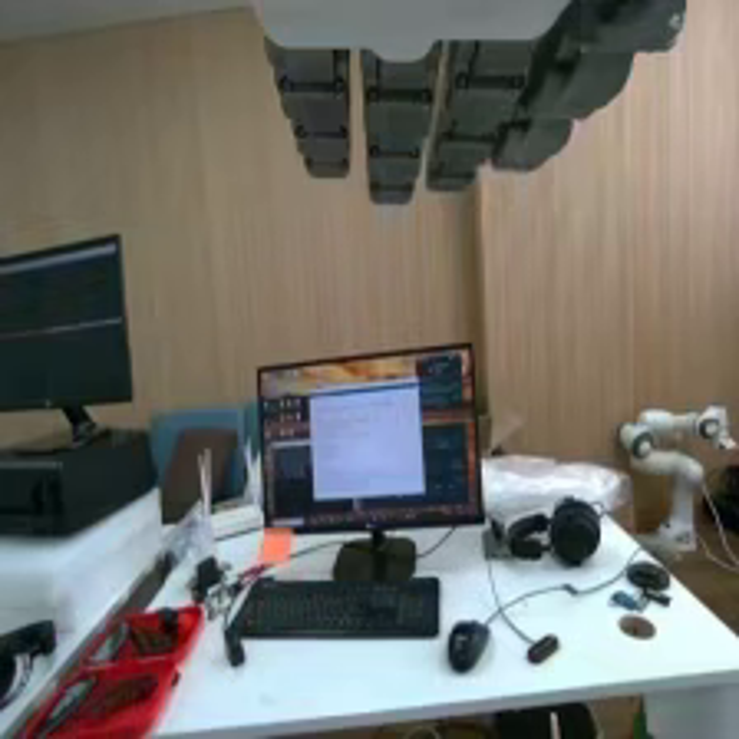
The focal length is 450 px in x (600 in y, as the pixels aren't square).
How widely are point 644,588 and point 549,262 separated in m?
1.770

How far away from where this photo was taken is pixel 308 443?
111.3 centimetres

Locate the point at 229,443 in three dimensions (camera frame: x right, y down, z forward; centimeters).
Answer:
(-76.4, 30.2, 238.1)

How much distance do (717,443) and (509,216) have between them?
1.441 metres

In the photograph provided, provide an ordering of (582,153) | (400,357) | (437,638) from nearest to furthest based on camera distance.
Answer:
(437,638), (400,357), (582,153)

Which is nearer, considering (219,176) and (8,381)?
(8,381)

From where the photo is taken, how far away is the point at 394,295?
2.700 m

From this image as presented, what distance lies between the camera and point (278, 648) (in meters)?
0.883

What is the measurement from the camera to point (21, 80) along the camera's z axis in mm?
2646

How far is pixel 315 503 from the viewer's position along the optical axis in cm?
110.5

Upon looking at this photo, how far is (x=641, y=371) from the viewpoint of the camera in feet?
8.326

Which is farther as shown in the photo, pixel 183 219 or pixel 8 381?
pixel 183 219

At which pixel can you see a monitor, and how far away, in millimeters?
(367, 443), 1090 millimeters

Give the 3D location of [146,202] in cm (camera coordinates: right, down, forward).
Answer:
(-134.8, -73.7, 266.2)

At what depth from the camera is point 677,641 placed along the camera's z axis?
782mm

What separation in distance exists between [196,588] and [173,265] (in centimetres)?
197.0

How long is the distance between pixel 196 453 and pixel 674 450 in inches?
107.12

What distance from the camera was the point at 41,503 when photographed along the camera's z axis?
3.475 ft
